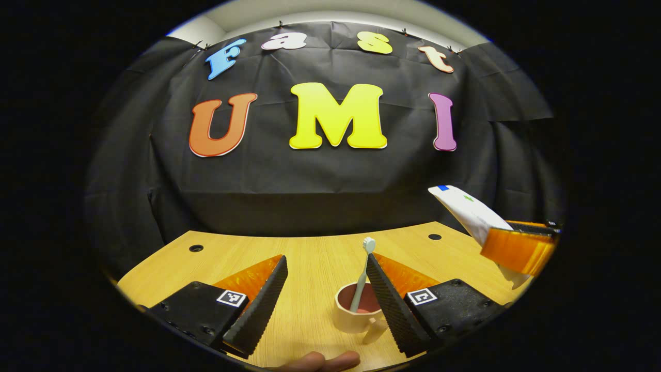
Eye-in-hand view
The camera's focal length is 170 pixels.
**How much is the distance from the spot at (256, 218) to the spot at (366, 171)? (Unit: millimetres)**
It's about 411 millimetres.

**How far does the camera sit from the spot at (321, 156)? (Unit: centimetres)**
That's 51.3 centimetres.

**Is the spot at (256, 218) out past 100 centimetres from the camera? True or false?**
False.

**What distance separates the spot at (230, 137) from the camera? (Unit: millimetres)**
It's 468 millimetres away.

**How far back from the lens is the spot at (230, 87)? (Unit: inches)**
Approximately 17.4 inches.

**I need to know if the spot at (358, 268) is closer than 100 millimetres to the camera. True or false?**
False.

